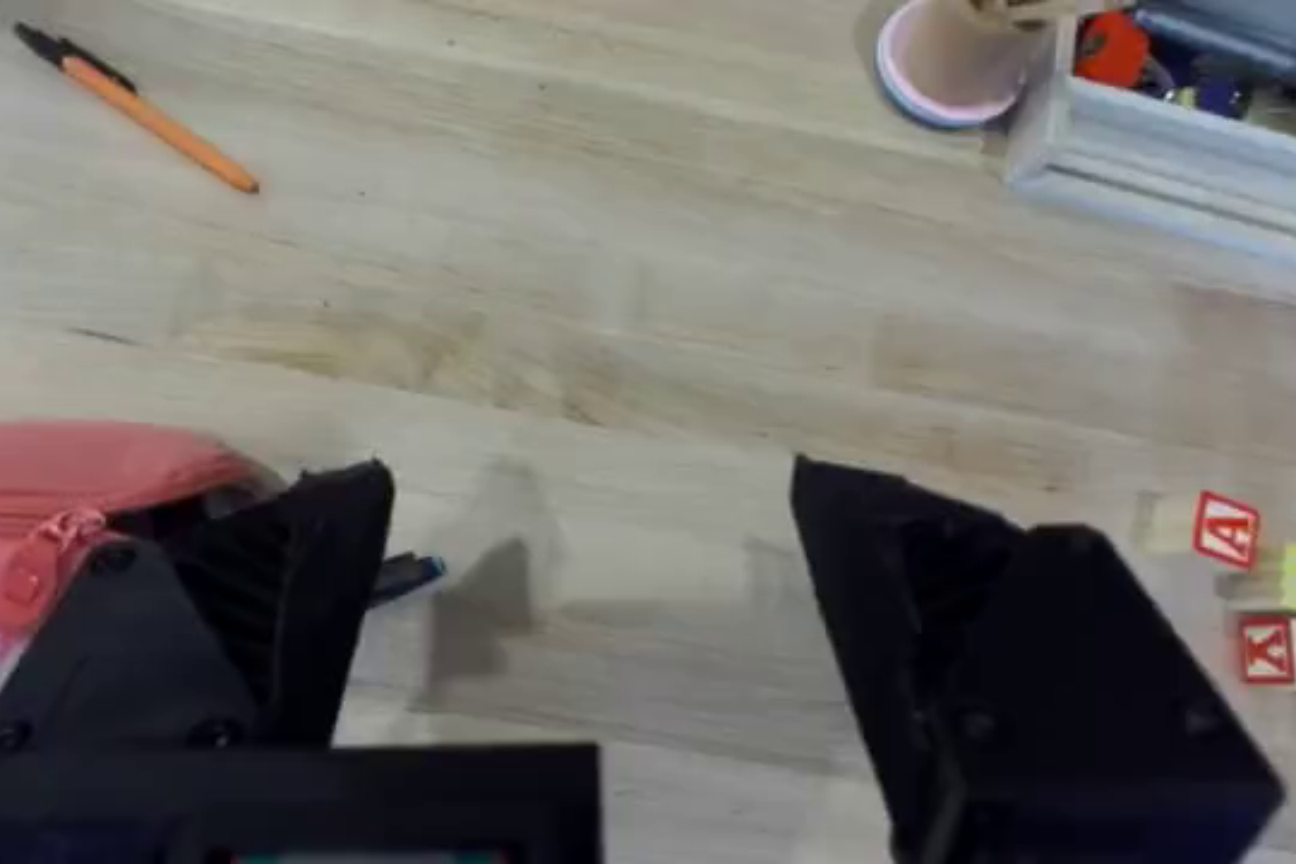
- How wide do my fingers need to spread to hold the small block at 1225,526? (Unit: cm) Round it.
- I'd say 3 cm.
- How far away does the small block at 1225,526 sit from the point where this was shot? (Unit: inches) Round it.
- The depth is 16 in.
